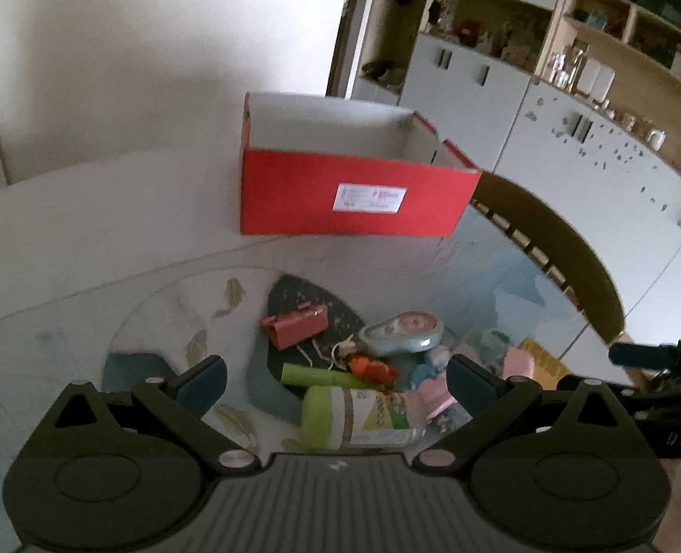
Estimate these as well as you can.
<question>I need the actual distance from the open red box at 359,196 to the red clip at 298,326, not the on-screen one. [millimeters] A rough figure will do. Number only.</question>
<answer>163</answer>
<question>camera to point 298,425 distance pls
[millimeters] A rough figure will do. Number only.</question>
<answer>231</answer>
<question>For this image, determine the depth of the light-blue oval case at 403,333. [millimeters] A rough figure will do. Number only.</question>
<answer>281</answer>
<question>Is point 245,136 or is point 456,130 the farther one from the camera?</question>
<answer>point 456,130</answer>
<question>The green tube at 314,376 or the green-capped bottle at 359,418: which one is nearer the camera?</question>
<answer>green-capped bottle</answer>
